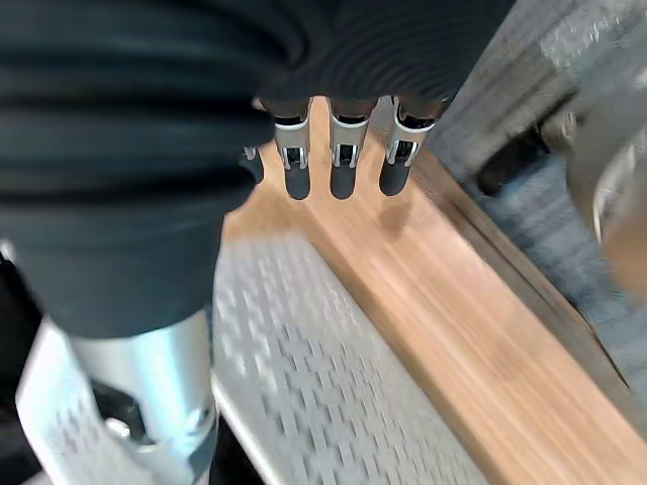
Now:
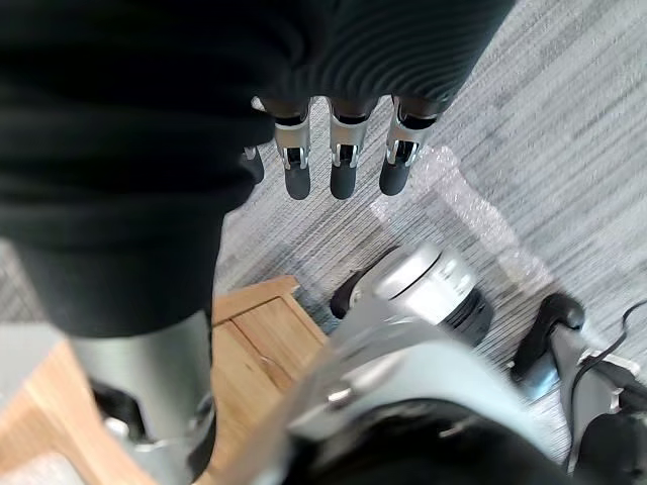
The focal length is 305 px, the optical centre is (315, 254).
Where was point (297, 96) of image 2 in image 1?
on the gripper
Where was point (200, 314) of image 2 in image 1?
on the gripper
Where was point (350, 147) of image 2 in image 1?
on the gripper
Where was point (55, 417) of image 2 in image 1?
[275, 191]
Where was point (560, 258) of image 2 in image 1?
out of view
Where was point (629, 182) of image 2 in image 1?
out of view
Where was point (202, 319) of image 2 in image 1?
on the gripper
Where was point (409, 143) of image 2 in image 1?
on the gripper
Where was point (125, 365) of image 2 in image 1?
on the gripper
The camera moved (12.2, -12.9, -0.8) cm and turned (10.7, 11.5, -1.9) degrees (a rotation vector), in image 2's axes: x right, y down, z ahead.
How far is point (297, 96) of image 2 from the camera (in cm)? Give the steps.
In image 1: it moves with the camera, so can't triangulate
Estimated depth: about 7.7 cm
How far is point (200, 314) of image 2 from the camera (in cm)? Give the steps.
In image 1: it moves with the camera, so can't triangulate
Estimated depth: about 6.7 cm
